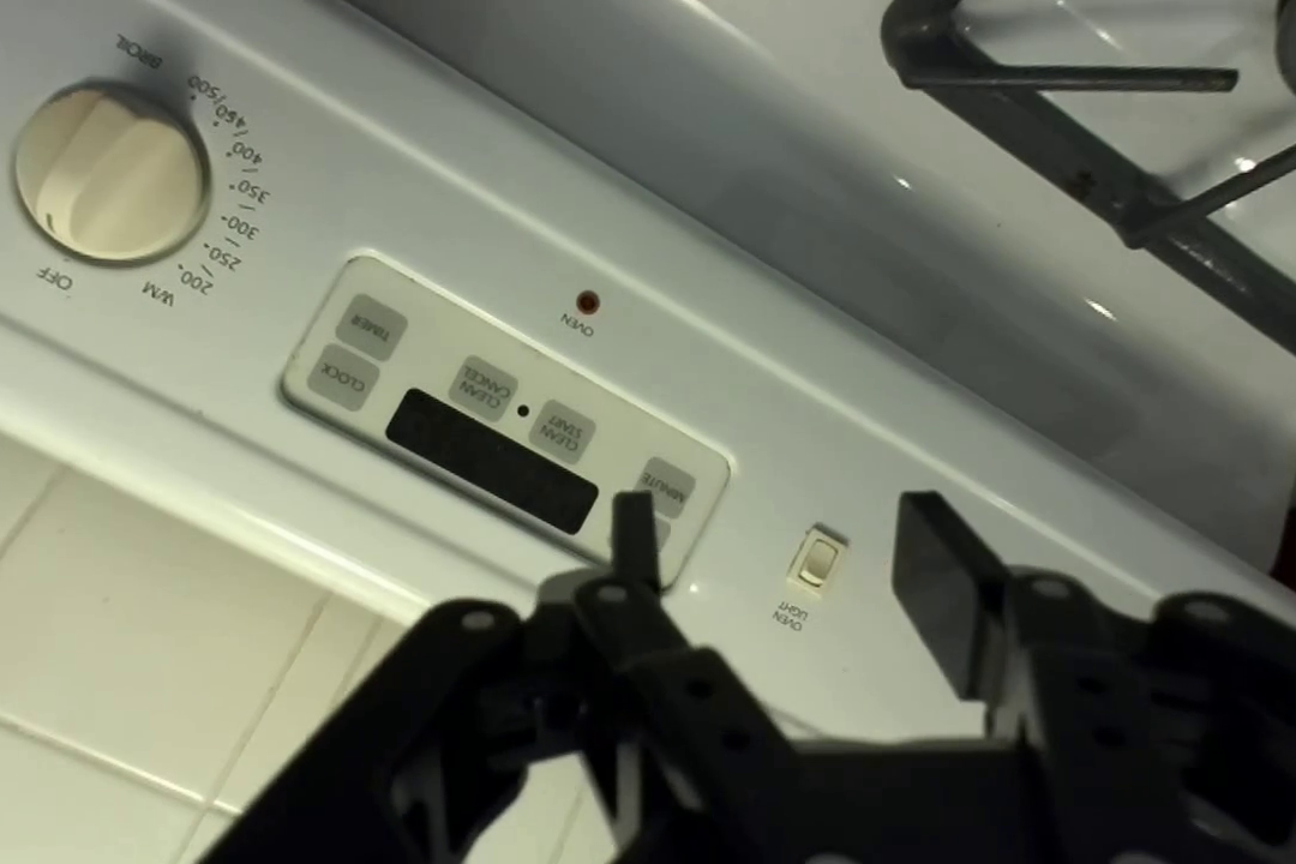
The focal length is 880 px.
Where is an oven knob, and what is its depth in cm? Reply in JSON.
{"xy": [111, 171], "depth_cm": 24.6}
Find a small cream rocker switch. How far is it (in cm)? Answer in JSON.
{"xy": [817, 562], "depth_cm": 31.1}
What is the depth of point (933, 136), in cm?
36.3
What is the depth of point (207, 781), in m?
0.33
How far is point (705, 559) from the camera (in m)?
0.30
